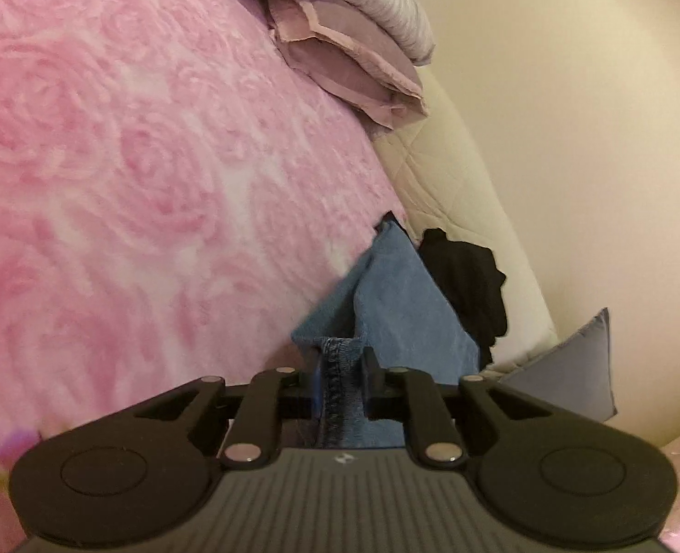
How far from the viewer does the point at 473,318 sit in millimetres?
542

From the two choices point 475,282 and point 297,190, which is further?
point 475,282

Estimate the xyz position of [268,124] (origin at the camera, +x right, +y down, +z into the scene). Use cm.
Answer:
(-8.3, -17.5, 36.4)

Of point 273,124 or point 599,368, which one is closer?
point 273,124

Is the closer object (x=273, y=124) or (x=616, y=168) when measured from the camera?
(x=273, y=124)

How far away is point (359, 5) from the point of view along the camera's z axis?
0.542 m

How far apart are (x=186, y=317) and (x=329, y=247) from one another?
0.228 m

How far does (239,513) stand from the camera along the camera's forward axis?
4.5 centimetres

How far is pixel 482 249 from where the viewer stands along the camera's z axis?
63.4cm

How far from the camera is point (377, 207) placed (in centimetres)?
64.3

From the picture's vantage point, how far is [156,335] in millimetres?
139

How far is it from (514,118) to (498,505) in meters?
1.176

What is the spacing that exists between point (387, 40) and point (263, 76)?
402 millimetres

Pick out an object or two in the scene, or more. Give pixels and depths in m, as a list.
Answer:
- pink blanket (120, 185): 0.152 m

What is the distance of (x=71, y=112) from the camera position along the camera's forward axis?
13.0 centimetres

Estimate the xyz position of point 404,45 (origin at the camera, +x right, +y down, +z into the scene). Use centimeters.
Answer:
(15.8, -56.5, 69.6)

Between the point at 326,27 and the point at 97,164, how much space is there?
0.552 metres

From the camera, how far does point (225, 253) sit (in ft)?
0.711
